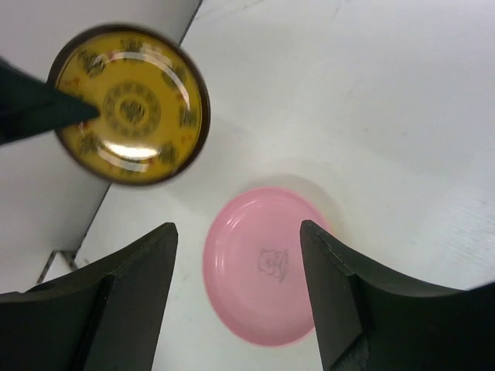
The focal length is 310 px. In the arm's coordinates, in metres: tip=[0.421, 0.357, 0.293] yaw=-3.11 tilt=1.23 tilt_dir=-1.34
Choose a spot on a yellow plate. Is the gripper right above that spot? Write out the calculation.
Yellow plate: pixel (147, 89)
Going straight down, the gripper lands at: (355, 258)
Gap right in the picture ≈ -0.131 m
Gap up in the picture ≈ 0.153 m
Picture right, in the arm's axes = (cos(yaw), sin(yaw)) = (cos(-3.11), sin(-3.11)) = (-1.000, -0.032)
Picture up, in the arm's axes = (-sin(yaw), cos(yaw)) = (0.032, -1.000)
Move = gap right × picture right + gap up × picture up = -0.131 × (-1.000, -0.032) + 0.153 × (0.032, -1.000) = (0.136, -0.149) m
Target = tip + move = (0.421, 0.357) + (0.136, -0.149) = (0.557, 0.208) m
Length of the move = √(0.136² + (-0.149)²) = 0.202 m
Lined up (within 0.02 m)? 0.202 ≥ 0.02, so no
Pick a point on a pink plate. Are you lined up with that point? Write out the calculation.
Pink plate: pixel (253, 270)
Going straight down, the gripper lands at: (355, 258)
Gap right in the picture ≈ -0.134 m
Gap up in the picture ≈ -0.009 m
Picture right, in the arm's axes = (cos(yaw), sin(yaw)) = (cos(-3.11), sin(-3.11)) = (-1.000, -0.032)
Picture up, in the arm's axes = (-sin(yaw), cos(yaw)) = (0.032, -1.000)
Move = gap right × picture right + gap up × picture up = -0.134 × (-1.000, -0.032) + (-0.009) × (0.032, -1.000) = (0.134, 0.013) m
Target = tip + move = (0.421, 0.357) + (0.134, 0.013) = (0.555, 0.370) m
Length of the move = √(0.134² + 0.013²) = 0.135 m
Lined up (within 0.02 m)? 0.135 ≥ 0.02, so no
